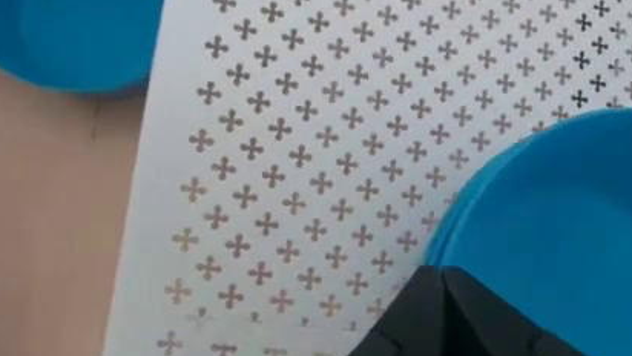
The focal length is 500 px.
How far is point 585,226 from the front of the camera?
0.476 feet

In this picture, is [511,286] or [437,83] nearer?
[511,286]

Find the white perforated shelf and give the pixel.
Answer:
(356, 135)

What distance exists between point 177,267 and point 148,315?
0.02 metres

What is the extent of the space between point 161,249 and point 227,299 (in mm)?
26

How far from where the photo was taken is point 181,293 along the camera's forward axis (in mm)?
161

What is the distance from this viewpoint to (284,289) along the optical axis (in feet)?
0.54

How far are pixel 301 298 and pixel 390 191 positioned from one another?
48 mm

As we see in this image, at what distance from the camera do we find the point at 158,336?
0.519 ft

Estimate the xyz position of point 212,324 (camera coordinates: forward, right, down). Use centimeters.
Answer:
(16.0, -3.2, 4.7)

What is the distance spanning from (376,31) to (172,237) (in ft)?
0.33

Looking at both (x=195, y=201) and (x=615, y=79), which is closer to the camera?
(x=195, y=201)

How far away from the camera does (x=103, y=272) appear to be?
307 millimetres

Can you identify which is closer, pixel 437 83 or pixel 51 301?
pixel 437 83

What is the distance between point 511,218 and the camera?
0.14 m

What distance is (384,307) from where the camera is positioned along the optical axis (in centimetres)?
16.7

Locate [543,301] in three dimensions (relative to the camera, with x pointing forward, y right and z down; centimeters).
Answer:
(14.2, 7.0, 3.8)

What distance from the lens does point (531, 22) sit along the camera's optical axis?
191 mm
